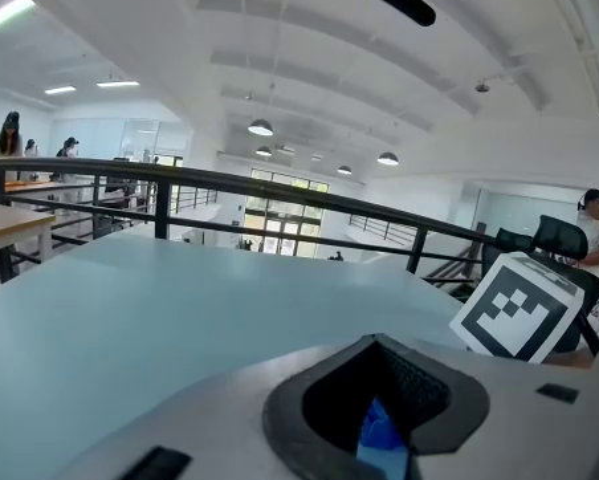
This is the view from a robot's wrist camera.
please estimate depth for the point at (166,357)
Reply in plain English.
22.7 cm from the camera.
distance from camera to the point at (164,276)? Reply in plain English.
44.0 cm or so.
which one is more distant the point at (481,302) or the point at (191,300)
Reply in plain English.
I think the point at (191,300).
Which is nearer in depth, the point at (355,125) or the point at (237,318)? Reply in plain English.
Closer: the point at (237,318)
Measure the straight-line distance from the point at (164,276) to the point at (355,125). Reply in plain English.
Estimated: 616.8 cm.
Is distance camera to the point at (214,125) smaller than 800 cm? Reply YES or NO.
YES
